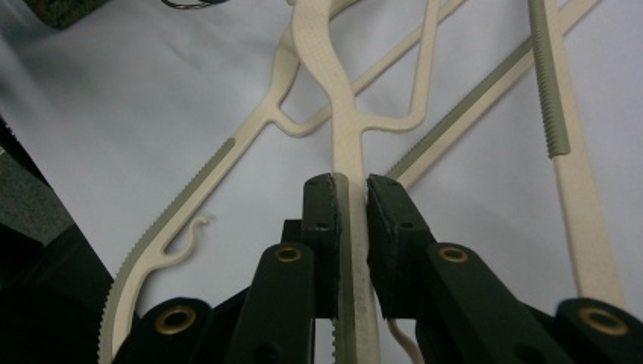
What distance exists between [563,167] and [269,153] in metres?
0.126

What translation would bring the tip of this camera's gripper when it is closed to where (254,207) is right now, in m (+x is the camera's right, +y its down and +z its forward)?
(-0.042, 0.006, 0.051)

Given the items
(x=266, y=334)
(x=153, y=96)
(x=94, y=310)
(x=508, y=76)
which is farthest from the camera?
(x=94, y=310)

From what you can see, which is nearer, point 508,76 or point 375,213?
point 375,213

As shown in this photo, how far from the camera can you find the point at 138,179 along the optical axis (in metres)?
0.177

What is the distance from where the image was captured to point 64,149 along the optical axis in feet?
0.626

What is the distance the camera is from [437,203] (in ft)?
0.507

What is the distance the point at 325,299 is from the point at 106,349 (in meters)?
0.108

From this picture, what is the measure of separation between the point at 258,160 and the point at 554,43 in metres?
0.151

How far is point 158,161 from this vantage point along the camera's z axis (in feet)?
0.591

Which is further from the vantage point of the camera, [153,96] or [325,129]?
[153,96]

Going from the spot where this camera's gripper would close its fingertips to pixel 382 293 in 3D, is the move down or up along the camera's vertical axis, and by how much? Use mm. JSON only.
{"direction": "down", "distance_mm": 21}

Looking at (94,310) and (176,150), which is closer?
(176,150)

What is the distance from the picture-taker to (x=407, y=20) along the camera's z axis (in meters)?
0.200

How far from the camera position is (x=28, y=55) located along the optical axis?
22.5 cm

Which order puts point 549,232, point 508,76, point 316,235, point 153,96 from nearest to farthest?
point 316,235
point 549,232
point 508,76
point 153,96

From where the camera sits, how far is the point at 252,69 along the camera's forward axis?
0.198 metres

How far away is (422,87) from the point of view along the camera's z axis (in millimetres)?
180

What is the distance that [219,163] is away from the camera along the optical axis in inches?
6.77

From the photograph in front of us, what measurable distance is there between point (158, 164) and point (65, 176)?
0.055 metres

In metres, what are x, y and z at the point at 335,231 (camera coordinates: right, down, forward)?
(0.004, 0.012, 0.078)

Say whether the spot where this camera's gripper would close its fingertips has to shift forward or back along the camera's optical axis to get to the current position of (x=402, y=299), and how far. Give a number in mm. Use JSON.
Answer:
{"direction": "back", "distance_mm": 37}

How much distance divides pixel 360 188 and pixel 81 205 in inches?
6.31

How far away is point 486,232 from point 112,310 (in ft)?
0.552

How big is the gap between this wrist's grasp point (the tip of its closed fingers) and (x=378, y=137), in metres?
0.069

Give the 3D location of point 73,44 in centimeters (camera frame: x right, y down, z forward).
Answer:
(-17.0, -9.4, 22.4)

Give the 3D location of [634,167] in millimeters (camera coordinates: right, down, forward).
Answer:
(145, -6, 151)
